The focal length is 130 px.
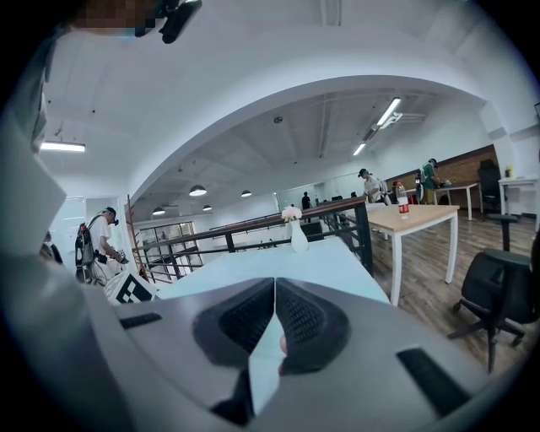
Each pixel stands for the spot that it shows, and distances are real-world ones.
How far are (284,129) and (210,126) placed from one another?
313.2 cm

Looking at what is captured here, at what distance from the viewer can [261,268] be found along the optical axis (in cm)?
65.1

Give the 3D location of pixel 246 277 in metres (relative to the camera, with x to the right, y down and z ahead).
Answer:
(-0.138, 0.306, 0.586)

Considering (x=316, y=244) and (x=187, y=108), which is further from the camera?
(x=187, y=108)

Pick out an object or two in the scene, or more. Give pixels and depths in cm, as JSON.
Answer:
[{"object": "vase", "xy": [298, 234], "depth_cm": 76.3}]

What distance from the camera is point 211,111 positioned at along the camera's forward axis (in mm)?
1149

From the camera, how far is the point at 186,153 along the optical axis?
1.468 m

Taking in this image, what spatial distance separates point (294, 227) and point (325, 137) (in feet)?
15.561

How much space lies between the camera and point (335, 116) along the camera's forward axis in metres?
3.018

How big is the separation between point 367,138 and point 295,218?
470.6 centimetres

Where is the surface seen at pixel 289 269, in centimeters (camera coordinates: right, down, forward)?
(7.1, 25.6, 57.0)

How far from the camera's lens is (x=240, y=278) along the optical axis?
575 millimetres

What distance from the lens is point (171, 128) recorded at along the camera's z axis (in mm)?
1389

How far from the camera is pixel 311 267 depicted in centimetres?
53.4

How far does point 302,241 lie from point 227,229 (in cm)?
82.5

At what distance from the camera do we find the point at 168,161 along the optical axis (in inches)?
57.78

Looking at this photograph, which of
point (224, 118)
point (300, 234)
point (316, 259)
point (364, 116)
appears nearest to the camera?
point (316, 259)

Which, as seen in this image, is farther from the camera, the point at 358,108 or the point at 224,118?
the point at 358,108
